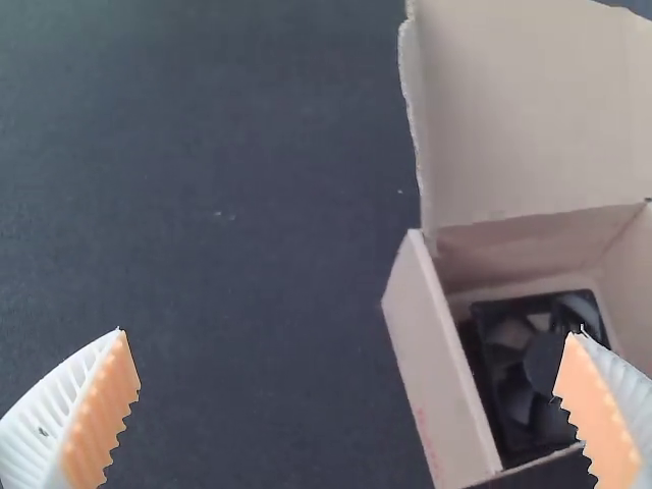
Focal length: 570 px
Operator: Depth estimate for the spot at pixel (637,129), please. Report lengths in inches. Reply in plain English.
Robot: The camera sees the spot at pixel (637,129) at a depth of 11.7in.
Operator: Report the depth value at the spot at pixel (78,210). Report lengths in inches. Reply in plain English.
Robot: The z-distance from the camera to the spot at pixel (78,210) is 14.1in.
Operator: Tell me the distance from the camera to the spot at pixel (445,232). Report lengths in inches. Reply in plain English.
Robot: The spot at pixel (445,232) lies at roughly 11.4in from the camera.
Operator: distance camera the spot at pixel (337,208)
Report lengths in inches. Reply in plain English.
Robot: Measured from the camera, the spot at pixel (337,208) is 15.3in away.
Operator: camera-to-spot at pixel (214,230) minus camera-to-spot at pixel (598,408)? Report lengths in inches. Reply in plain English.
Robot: Measured from the camera, the spot at pixel (214,230) sits behind the spot at pixel (598,408) by 10.4in.
